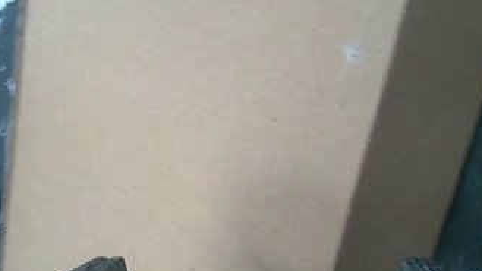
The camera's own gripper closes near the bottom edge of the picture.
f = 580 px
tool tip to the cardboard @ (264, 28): 66 mm
